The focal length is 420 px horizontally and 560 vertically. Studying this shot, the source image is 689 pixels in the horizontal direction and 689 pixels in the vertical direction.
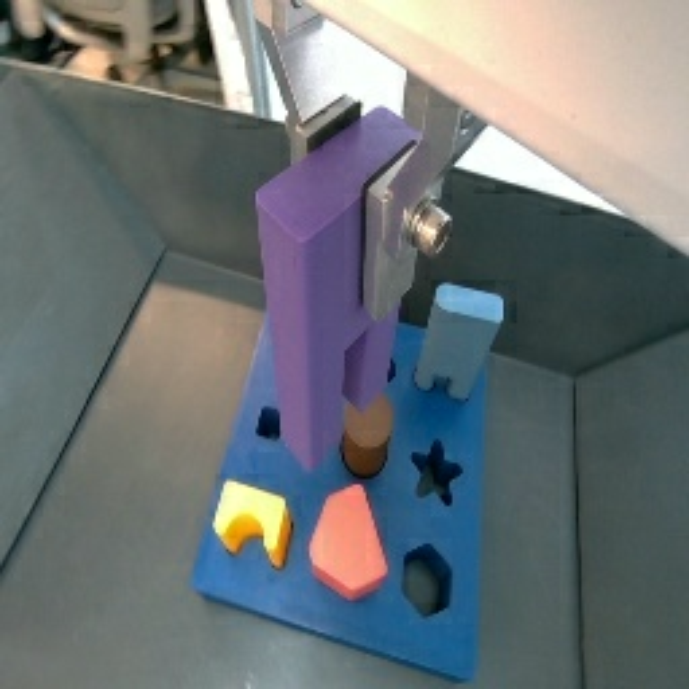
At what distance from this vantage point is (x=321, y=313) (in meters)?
0.131

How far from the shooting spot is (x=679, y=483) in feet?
1.154

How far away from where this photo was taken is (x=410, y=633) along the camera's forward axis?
1.064 ft

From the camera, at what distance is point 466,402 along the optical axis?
1.322ft

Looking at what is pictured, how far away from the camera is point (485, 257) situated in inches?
16.75

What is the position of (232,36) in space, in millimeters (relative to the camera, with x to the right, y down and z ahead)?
(-106, -236, 424)

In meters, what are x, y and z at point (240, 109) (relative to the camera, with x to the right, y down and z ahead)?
(-0.106, -0.196, 0.464)

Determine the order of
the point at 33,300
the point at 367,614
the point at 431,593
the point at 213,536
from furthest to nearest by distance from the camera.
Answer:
1. the point at 33,300
2. the point at 431,593
3. the point at 213,536
4. the point at 367,614

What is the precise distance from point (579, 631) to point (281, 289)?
0.394 meters

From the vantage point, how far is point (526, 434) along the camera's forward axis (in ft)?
1.456

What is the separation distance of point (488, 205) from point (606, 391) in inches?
7.67

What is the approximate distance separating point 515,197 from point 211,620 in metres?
0.397

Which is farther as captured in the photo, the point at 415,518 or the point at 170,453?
the point at 170,453

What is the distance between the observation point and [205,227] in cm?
50.5

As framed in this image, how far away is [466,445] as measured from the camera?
38.6cm

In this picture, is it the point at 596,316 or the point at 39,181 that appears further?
the point at 39,181

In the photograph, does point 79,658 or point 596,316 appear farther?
point 596,316

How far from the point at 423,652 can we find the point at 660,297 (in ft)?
1.053

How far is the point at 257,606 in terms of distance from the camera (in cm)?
33.1

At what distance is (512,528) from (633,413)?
14.4 centimetres

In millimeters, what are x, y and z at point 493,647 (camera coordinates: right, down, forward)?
(138, 199, 365)

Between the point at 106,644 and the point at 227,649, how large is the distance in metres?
0.106

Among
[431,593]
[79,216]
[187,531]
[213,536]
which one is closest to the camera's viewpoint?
[213,536]
